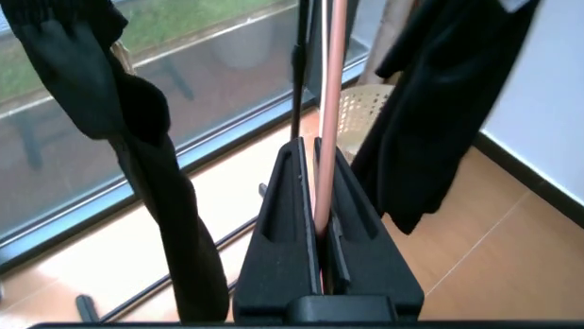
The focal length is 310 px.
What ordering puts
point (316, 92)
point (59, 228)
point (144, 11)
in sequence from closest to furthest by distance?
point (144, 11)
point (59, 228)
point (316, 92)

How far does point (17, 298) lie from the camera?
101.3 centimetres

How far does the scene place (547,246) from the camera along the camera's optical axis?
1.19 meters

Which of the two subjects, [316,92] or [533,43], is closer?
[533,43]

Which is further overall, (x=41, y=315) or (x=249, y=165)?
(x=249, y=165)

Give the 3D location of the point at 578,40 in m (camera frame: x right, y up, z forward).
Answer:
(0.941, 0.407, 1.019)

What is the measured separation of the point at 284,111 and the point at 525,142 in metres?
1.05

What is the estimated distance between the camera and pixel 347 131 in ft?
4.57

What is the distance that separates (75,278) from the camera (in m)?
1.06

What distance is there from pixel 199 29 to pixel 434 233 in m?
1.15

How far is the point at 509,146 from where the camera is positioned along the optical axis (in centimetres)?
136.1

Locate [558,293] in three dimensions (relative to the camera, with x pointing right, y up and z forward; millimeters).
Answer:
(933, -453, 1091)

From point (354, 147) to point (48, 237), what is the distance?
4.119ft

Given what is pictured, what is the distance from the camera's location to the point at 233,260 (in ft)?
3.68

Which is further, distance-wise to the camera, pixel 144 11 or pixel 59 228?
pixel 59 228

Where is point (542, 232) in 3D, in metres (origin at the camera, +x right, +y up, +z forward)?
(0.995, -0.268, 1.228)

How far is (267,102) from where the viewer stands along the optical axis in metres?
1.50

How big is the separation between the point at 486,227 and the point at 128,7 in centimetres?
146.9

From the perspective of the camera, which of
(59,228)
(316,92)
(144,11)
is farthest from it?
(316,92)

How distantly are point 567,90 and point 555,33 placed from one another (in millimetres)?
203

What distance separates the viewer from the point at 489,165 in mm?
1430

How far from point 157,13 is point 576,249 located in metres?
1.70

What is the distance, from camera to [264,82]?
4.585 ft
